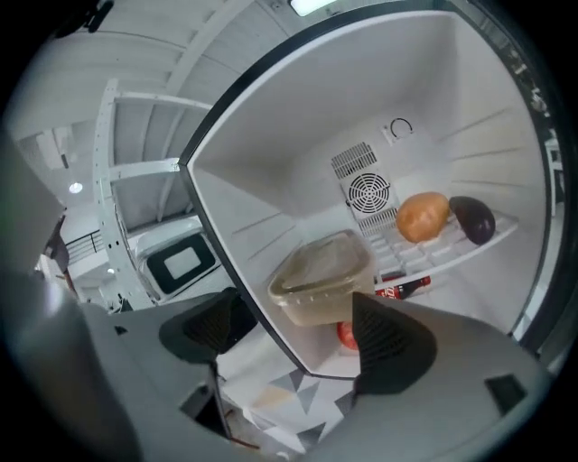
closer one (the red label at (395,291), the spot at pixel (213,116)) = the spot at pixel (213,116)
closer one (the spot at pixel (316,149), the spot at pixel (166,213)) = the spot at pixel (316,149)
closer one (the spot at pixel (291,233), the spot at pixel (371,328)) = the spot at pixel (371,328)
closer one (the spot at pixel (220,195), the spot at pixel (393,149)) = the spot at pixel (220,195)
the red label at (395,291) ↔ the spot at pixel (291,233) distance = 25.5 cm
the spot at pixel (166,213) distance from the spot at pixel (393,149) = 105.6 cm
